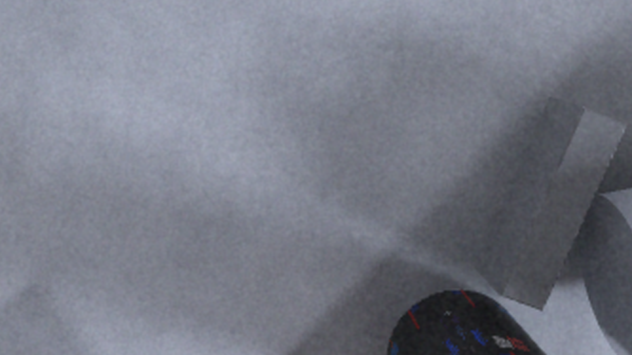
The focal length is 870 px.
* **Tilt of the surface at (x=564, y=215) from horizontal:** 0 degrees
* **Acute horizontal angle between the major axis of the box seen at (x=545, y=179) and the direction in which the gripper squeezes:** 69 degrees
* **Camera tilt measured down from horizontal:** 77 degrees
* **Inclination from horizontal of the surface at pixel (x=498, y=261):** 90 degrees
